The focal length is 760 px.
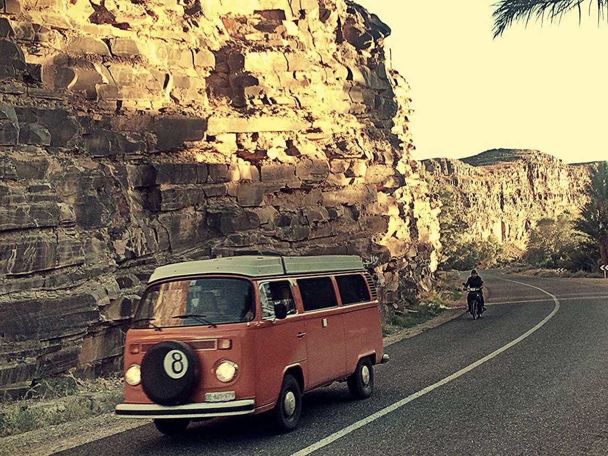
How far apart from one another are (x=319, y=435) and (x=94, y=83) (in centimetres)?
1286

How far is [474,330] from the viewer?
2104 cm

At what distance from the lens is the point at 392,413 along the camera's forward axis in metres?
9.82

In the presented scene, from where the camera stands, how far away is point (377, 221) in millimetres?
28707

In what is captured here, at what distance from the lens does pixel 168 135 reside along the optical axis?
2068 cm

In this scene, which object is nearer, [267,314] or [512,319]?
[267,314]

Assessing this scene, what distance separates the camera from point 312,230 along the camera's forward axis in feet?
82.8

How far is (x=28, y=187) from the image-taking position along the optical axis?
15.7 m

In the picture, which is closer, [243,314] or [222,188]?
[243,314]

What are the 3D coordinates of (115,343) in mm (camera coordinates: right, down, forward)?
(-3922, 2421, 16352)

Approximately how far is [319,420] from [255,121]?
15.7m

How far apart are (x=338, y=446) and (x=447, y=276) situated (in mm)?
51789

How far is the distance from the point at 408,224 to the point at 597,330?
16853mm

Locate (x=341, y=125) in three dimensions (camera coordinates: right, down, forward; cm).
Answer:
(146, -392, 2907)

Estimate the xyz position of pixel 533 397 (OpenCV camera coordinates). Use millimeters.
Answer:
(3214, 2372, 10353)

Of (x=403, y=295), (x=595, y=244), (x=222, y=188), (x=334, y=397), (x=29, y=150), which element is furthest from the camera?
(x=595, y=244)

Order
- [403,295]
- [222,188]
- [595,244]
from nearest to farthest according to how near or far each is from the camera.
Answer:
[222,188] → [403,295] → [595,244]

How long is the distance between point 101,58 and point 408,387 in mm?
12259

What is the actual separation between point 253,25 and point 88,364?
1489 cm

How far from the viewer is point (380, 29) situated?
119 feet

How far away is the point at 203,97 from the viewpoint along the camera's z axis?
22.9 m

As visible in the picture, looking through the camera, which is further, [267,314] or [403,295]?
[403,295]

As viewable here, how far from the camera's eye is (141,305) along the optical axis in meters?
9.66
